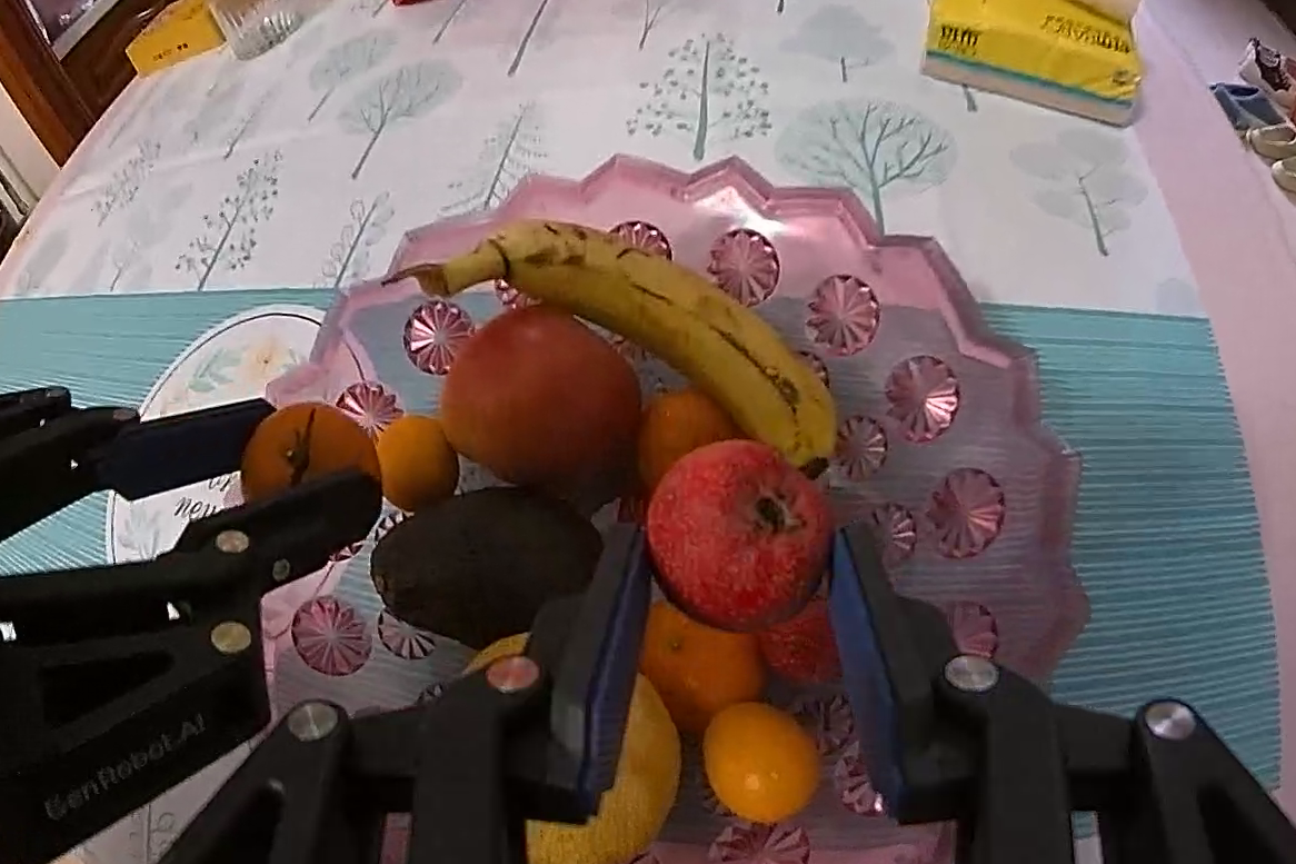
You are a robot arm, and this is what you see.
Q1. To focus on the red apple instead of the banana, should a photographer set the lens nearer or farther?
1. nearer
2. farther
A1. 1.

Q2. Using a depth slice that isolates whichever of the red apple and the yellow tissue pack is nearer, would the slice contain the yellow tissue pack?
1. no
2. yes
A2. 1.

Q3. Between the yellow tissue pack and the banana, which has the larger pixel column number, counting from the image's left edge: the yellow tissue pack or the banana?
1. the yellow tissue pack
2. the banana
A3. 1.

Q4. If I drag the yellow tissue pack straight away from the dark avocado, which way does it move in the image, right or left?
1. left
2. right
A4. 2.

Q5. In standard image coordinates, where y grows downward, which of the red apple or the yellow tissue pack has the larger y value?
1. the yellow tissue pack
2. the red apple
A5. 2.

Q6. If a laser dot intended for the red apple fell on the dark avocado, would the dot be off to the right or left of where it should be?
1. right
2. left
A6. 2.

